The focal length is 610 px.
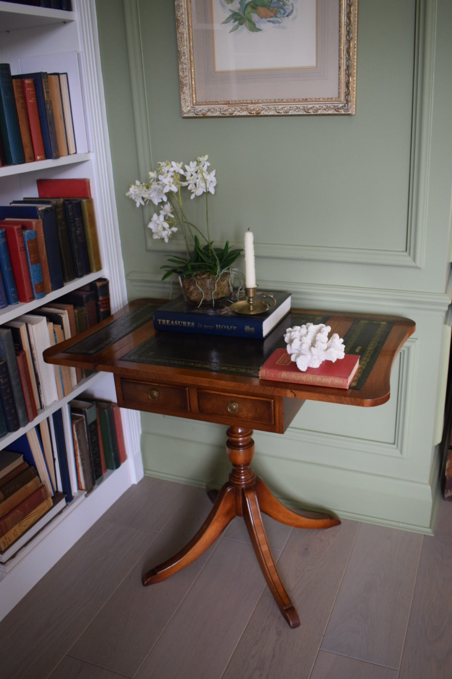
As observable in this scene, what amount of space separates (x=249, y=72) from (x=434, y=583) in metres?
1.68

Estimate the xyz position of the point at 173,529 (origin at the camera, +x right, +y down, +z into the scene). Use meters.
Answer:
(-0.19, 0.69, 2.23)

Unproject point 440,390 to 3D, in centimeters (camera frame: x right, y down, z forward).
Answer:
(71, 17, 204)

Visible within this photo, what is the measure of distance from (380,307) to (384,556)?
83 cm

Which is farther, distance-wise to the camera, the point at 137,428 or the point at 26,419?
the point at 137,428

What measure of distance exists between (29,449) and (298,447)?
95 centimetres

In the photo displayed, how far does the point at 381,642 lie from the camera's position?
5.68 feet

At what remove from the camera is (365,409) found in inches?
83.7

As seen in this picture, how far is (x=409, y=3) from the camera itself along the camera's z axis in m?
1.64

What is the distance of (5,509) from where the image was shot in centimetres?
193

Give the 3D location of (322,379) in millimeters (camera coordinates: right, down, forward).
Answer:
(229, 96, 1457)

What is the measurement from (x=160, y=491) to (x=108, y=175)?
1.23m

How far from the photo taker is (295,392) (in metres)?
1.46

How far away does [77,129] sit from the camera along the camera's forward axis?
6.81 ft

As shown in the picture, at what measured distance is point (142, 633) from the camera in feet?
5.97

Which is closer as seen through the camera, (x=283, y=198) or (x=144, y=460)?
(x=283, y=198)

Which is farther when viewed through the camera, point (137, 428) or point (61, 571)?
point (137, 428)

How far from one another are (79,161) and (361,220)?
960 millimetres

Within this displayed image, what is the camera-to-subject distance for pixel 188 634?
5.93 ft

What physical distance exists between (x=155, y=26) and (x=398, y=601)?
6.37ft

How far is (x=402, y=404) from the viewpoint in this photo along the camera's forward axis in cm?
205
